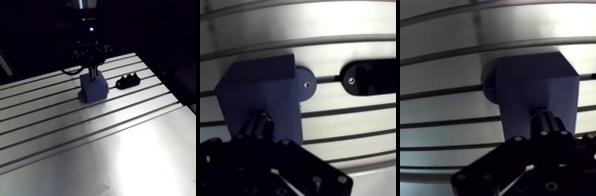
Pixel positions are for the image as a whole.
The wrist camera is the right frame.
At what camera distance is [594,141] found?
121 mm

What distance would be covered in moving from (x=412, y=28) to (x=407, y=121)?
14.2 cm

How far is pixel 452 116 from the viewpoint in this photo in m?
0.275

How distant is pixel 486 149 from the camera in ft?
1.010

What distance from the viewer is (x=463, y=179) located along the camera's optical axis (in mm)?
94

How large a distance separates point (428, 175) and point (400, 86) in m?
0.190

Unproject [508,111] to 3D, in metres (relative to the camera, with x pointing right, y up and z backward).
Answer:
(0.010, -0.013, -0.182)

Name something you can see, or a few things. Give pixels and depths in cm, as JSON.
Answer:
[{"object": "blue block", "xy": [529, 78], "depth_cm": 17.2}]

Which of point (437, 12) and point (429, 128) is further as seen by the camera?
point (429, 128)

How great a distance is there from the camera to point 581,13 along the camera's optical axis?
0.652ft

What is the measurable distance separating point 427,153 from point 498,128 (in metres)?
0.134

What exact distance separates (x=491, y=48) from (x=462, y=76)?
50mm

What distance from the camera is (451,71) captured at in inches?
9.47

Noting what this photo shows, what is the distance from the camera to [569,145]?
0.381 feet

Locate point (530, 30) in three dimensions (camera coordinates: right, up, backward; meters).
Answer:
(0.035, 0.075, -0.213)

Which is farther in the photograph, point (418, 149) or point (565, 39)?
point (418, 149)

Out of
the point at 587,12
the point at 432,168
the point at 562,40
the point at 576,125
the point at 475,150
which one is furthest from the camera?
the point at 432,168

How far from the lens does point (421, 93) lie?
0.264 m
